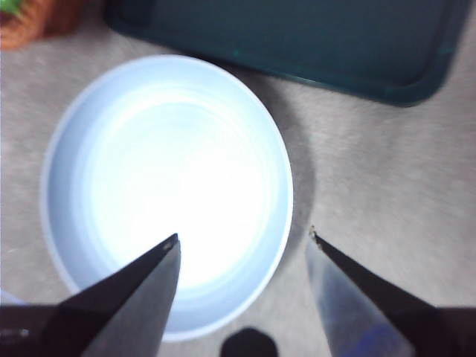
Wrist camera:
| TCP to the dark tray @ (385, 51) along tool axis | 4.6 in |
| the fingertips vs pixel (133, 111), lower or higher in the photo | lower |
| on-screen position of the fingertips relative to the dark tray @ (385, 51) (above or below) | below |
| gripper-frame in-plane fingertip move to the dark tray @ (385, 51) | 3.6 in to the right; 2.7 in up |
